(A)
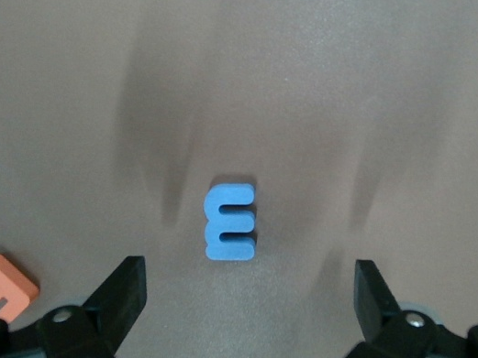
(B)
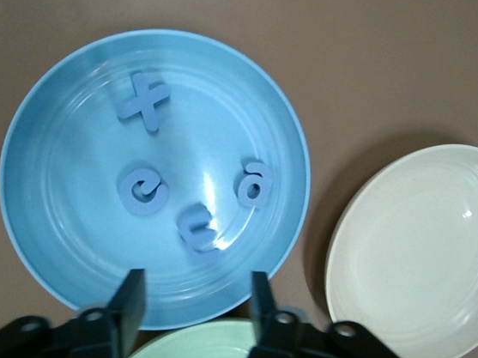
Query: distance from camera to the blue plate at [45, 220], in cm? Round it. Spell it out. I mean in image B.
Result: Twenty-one centimetres.
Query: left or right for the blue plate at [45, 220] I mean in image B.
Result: Left.
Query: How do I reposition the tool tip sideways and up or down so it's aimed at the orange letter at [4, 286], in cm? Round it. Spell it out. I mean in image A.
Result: Left by twelve centimetres, then down by one centimetre.
